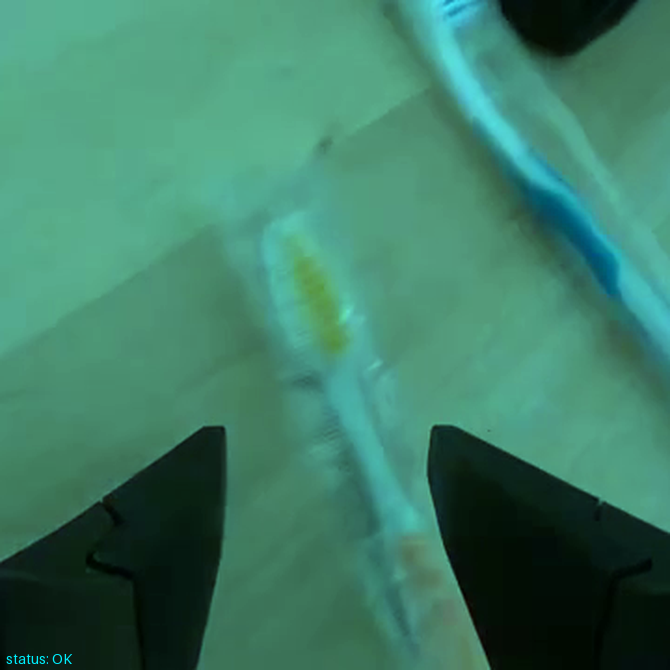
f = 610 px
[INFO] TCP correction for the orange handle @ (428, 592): Right by 2 centimeters / down by 3 centimeters.
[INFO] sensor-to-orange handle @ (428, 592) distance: 12 centimeters.
